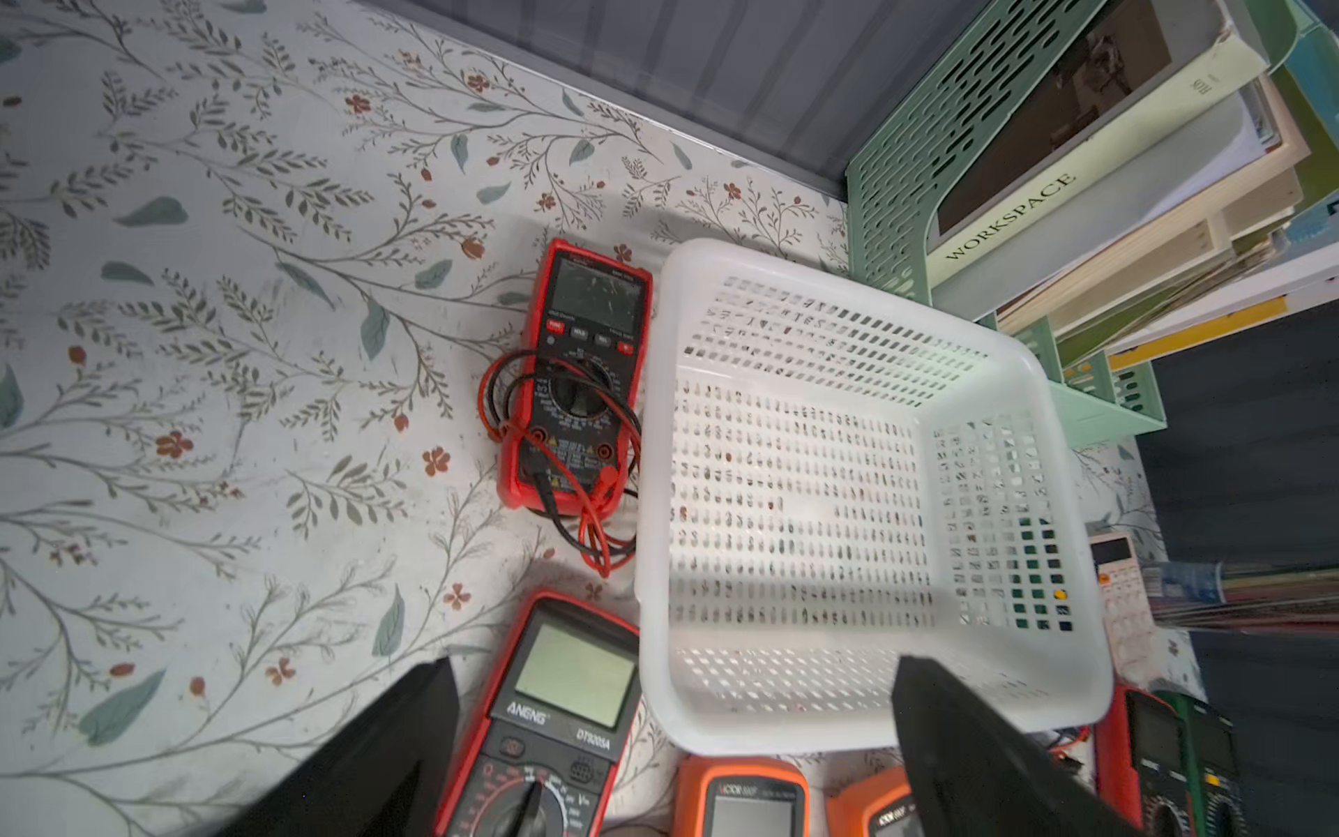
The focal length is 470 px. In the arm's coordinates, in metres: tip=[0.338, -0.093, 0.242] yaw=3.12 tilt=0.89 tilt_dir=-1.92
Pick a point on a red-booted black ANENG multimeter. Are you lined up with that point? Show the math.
Red-booted black ANENG multimeter: pixel (532, 786)
Going straight down, the gripper lands at: (539, 634)
Gap right in the image ≈ 0.003 m
Gap up in the image ≈ -0.068 m
Image right, in the arm's axes = (cos(yaw), sin(yaw)) = (cos(3.12), sin(3.12)) = (-1.000, 0.022)
Image up, in the arm's axes = (-sin(yaw), cos(yaw)) = (-0.022, -1.000)
Move = gap right × image right + gap up × image up = 0.003 × (-1.000, 0.022) + (-0.068) × (-0.022, -1.000) = (-0.002, 0.068) m
Goal = tip + move = (0.338, -0.093) + (-0.002, 0.068) = (0.336, -0.025) m
Distance to move = √((-0.002)² + 0.068²) = 0.068 m
Lined up (within 0.02 m)? 0.068 ≥ 0.02, so no
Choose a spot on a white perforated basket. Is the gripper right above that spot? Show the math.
White perforated basket: pixel (858, 521)
Going straight down, the gripper lands at: (539, 634)
Gap right in the image ≈ 0.264 m
Gap up in the image ≈ 0.079 m
Image right, in the arm's axes = (cos(yaw), sin(yaw)) = (cos(3.12), sin(3.12)) = (-1.000, 0.022)
Image up, in the arm's axes = (-sin(yaw), cos(yaw)) = (-0.022, -1.000)
Move = gap right × image right + gap up × image up = 0.264 × (-1.000, 0.022) + 0.079 × (-0.022, -1.000) = (-0.266, -0.073) m
Goal = tip + move = (0.338, -0.093) + (-0.266, -0.073) = (0.072, -0.166) m
Distance to move = √((-0.266)² + (-0.073)²) = 0.276 m
Lined up (within 0.02 m)? 0.276 ≥ 0.02, so no
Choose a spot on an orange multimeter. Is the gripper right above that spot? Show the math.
Orange multimeter: pixel (741, 797)
Going straight down, the gripper lands at: (539, 634)
Gap right in the image ≈ 0.125 m
Gap up in the image ≈ -0.085 m
Image right, in the arm's axes = (cos(yaw), sin(yaw)) = (cos(3.12), sin(3.12)) = (-1.000, 0.022)
Image up, in the arm's axes = (-sin(yaw), cos(yaw)) = (-0.022, -1.000)
Move = gap right × image right + gap up × image up = 0.125 × (-1.000, 0.022) + (-0.085) × (-0.022, -1.000) = (-0.123, 0.088) m
Goal = tip + move = (0.338, -0.093) + (-0.123, 0.088) = (0.215, -0.005) m
Distance to move = √((-0.123)² + 0.088²) = 0.151 m
Lined up (within 0.02 m)? 0.151 ≥ 0.02, so no
